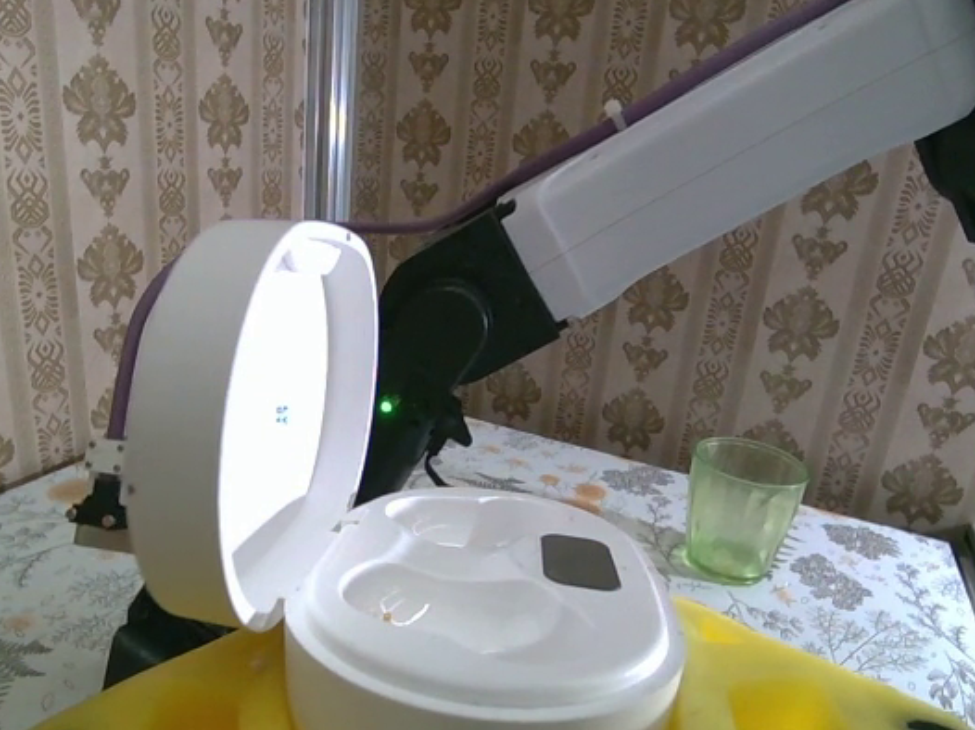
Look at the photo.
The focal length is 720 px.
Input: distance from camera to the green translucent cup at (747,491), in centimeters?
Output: 50.5 centimeters
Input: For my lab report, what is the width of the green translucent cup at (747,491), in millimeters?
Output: 72 millimeters
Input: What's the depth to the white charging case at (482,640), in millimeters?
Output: 62 millimeters
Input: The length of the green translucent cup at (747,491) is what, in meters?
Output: 0.109 meters
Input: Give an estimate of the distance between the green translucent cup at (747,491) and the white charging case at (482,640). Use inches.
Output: 19.1 inches
